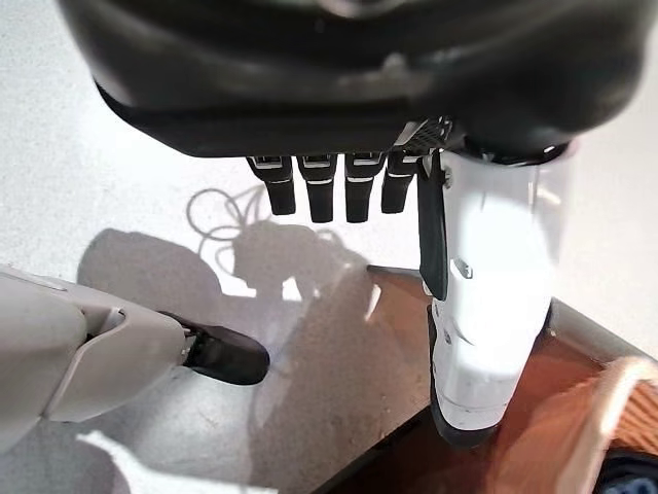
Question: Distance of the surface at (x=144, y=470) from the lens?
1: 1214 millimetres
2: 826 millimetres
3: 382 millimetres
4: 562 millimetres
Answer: 3

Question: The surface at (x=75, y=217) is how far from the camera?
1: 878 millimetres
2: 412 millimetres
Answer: 2

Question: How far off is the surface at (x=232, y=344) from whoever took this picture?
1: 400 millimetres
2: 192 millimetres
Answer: 1

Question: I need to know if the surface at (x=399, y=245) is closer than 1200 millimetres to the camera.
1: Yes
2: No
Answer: 1

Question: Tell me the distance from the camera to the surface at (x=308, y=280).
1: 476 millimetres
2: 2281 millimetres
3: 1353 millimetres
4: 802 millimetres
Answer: 1

